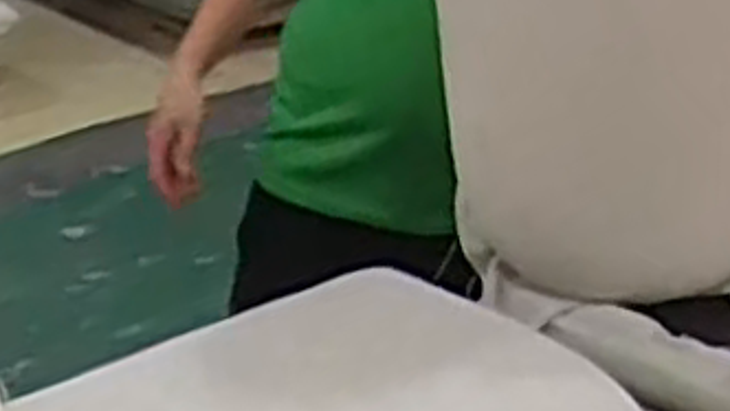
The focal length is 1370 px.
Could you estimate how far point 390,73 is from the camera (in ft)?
5.107

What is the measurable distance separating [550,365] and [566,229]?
1.183 ft

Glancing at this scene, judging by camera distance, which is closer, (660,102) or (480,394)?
(480,394)

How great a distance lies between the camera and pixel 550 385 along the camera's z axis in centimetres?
112.6

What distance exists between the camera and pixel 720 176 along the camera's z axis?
148.4 cm

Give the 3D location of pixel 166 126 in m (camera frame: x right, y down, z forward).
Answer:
(-0.232, -0.093, 1.670)

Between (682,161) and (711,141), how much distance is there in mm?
48

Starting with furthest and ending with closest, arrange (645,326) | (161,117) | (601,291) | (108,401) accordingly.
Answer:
(161,117) → (601,291) → (645,326) → (108,401)

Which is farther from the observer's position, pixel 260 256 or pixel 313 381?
pixel 260 256

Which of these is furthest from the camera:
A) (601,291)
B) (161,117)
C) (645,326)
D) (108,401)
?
(161,117)

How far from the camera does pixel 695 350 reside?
1.333 metres

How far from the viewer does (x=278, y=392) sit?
42.57 inches

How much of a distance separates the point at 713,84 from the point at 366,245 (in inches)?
17.87

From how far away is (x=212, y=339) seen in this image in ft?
3.693

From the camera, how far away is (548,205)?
1.506m

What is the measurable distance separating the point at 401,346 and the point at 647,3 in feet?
1.701

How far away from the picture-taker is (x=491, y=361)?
1.147 m

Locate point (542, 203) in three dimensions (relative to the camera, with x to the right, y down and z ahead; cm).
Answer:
(19.5, -0.3, 150.4)

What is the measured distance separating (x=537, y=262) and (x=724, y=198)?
0.721 ft

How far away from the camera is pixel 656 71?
146.0 centimetres

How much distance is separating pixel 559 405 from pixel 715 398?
0.882ft

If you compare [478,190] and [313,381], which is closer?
[313,381]

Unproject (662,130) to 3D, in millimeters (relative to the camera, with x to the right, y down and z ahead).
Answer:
(326, -82, 1479)
